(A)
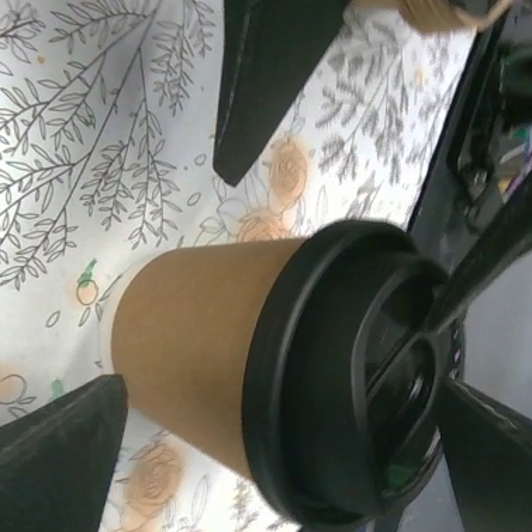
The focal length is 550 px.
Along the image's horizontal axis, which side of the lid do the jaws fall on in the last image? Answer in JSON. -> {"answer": "left"}
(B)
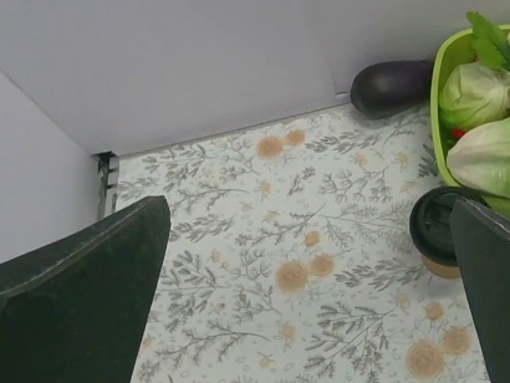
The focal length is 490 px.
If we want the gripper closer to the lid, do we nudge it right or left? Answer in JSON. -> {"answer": "right"}
